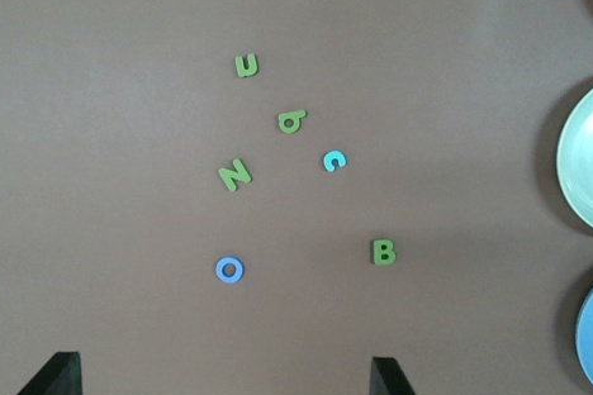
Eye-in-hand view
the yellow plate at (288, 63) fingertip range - No yellow plate in this image.
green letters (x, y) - (236, 175)
